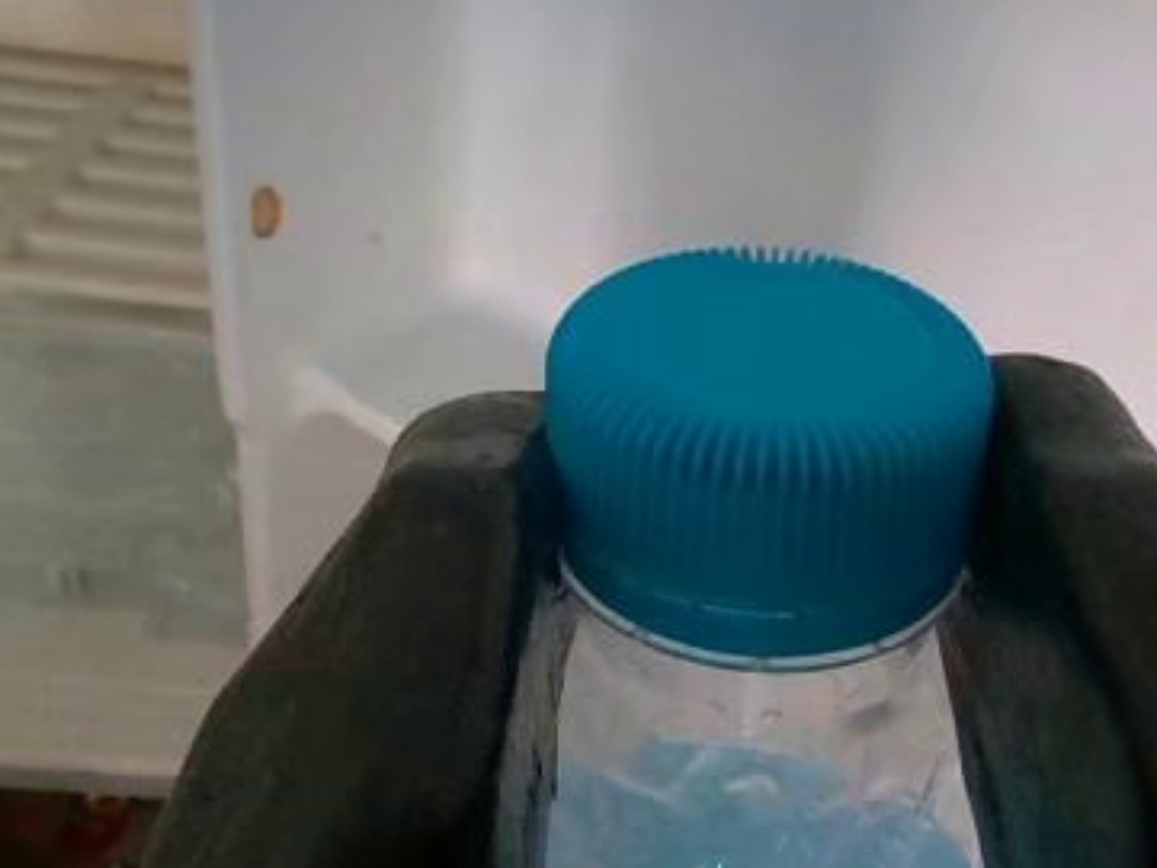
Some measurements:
A gripper closing on the blue cap needs an opening of about 26 mm.
